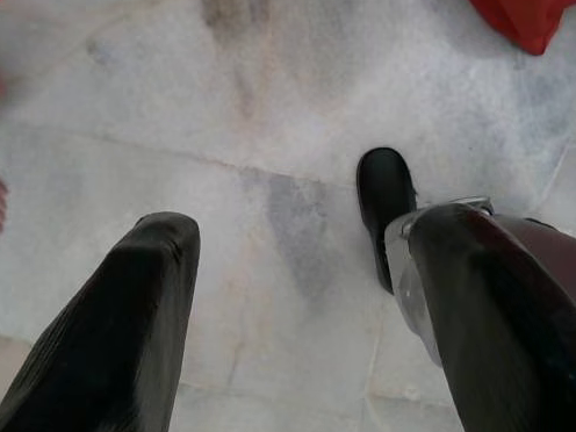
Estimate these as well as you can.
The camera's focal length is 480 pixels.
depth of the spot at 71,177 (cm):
65.2
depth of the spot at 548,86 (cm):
59.2
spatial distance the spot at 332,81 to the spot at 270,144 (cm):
11.5
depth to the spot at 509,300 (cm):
6.8
